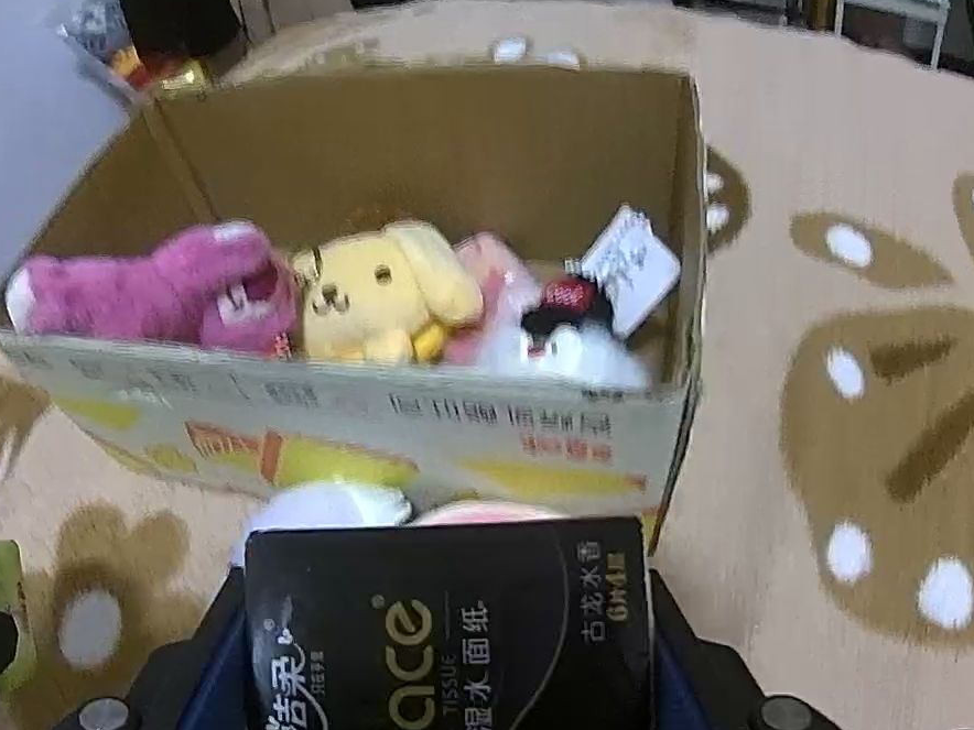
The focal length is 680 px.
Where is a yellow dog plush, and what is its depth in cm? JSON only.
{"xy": [382, 294], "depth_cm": 26.0}
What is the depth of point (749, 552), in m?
0.226
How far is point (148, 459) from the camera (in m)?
0.274
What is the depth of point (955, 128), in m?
0.342
